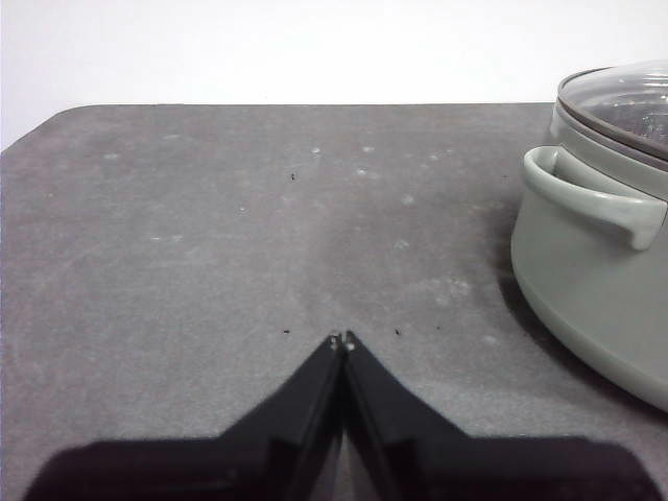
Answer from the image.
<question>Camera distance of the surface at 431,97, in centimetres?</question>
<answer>around 77.1 cm</answer>
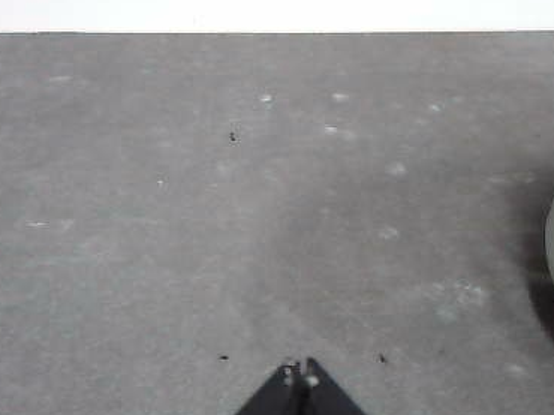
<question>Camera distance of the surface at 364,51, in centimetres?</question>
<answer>around 70.6 cm</answer>
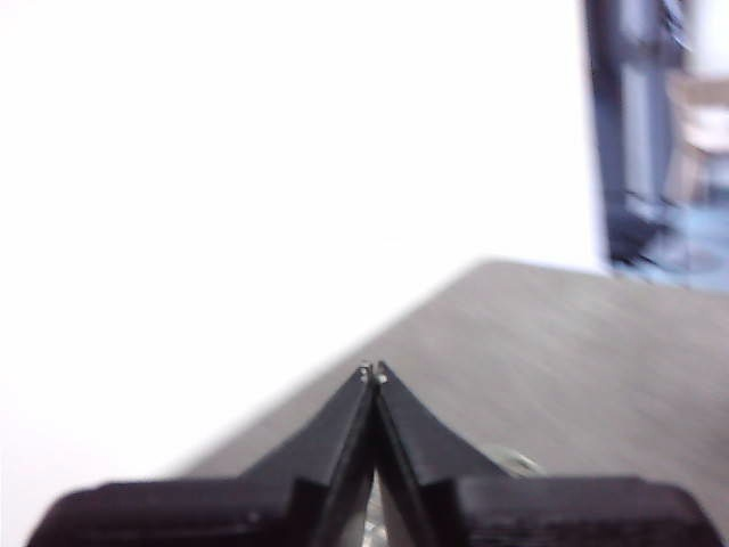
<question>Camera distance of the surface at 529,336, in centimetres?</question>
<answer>around 93.1 cm</answer>
